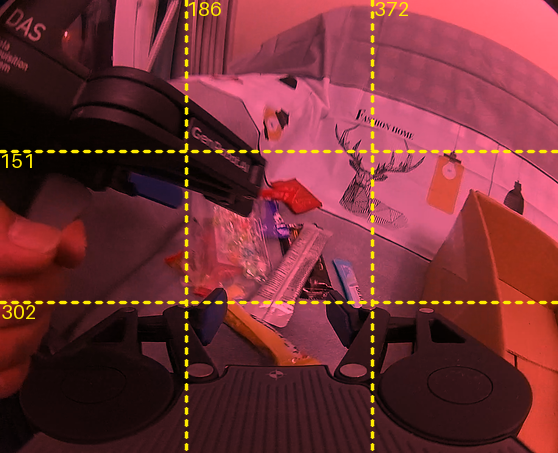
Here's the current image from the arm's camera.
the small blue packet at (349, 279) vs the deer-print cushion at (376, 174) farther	deer-print cushion
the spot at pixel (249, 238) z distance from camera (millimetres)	313
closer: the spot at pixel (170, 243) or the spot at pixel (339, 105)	spot at pixel (170, 243)
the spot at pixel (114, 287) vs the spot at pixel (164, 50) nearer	spot at pixel (114, 287)
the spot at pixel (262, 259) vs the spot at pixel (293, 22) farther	spot at pixel (293, 22)
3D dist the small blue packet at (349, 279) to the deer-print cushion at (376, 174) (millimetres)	257
